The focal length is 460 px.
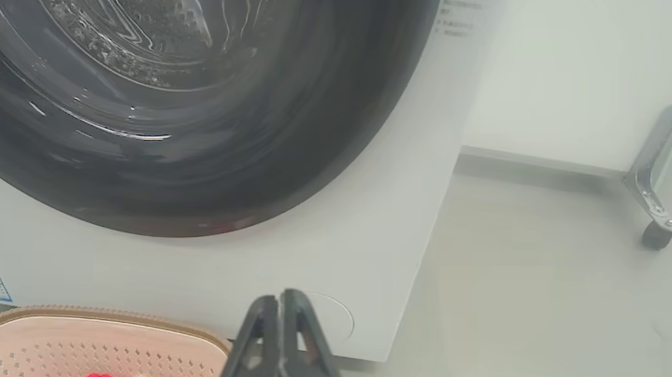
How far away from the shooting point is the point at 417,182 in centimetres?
43.4

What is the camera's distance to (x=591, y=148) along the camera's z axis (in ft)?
3.48

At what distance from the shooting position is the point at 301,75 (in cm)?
36.2

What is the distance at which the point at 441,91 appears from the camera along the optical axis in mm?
389

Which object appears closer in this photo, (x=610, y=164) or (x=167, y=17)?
(x=167, y=17)

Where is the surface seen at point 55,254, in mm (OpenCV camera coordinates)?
(-332, 75, 504)

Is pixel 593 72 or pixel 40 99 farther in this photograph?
pixel 593 72

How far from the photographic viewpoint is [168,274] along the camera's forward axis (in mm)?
510

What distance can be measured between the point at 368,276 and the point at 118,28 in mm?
339

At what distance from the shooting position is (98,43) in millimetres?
410

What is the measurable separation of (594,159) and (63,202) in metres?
1.04

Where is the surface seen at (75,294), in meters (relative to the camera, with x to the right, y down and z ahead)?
(-0.332, 0.132, 0.538)

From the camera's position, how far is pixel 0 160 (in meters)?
0.41

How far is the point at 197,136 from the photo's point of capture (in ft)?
1.43

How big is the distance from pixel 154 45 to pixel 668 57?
954 millimetres

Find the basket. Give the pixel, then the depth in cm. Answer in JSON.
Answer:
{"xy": [49, 360], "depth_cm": 46.5}

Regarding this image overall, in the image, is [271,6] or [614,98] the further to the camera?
[614,98]

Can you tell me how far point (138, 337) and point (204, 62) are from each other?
0.29 m
